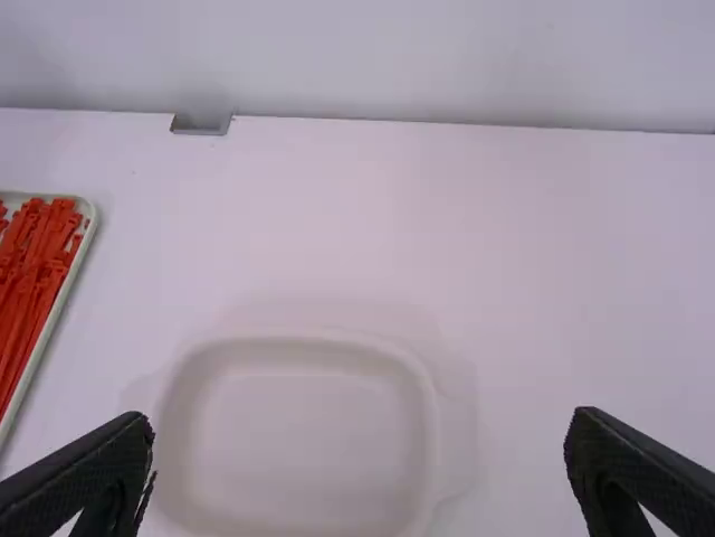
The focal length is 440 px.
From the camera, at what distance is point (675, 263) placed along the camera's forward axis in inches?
15.10

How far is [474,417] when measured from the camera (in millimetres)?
324

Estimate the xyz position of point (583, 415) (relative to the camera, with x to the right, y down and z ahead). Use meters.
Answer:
(0.046, 0.029, 0.088)

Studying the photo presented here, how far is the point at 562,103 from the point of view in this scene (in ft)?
1.505

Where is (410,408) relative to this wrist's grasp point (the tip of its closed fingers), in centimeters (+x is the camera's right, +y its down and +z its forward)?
(3.6, 6.2, 21.8)

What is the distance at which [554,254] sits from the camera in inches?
15.37

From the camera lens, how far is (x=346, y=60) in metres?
0.438

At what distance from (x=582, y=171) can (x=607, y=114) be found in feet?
0.280

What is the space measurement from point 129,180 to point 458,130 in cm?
34.6

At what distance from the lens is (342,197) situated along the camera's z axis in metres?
0.427

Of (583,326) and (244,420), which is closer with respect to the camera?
(244,420)

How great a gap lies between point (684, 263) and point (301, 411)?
35.4cm

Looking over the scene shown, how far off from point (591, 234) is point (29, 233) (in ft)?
1.699

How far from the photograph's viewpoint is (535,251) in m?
0.393

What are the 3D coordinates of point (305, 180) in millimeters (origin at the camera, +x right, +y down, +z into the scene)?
(-53, -93, 438)

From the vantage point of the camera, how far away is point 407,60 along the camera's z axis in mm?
432

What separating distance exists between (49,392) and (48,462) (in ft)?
1.107

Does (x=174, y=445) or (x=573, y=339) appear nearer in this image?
(x=174, y=445)

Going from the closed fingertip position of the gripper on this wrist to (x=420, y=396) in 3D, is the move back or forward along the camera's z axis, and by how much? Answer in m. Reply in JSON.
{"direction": "forward", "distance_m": 0.207}

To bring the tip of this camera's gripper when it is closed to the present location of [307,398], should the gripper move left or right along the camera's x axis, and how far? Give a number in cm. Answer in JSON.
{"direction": "left", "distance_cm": 3.9}

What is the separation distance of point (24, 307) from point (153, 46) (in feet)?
0.915

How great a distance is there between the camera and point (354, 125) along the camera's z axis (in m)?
0.475

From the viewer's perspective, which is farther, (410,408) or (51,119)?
(51,119)

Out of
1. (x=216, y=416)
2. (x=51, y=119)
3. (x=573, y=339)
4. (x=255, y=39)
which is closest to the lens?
(x=216, y=416)

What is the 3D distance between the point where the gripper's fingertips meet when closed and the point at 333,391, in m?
0.245

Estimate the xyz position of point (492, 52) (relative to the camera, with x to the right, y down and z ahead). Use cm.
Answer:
(12.8, -21.2, 41.7)

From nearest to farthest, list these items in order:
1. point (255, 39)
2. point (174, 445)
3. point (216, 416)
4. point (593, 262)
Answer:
point (174, 445) < point (216, 416) < point (593, 262) < point (255, 39)
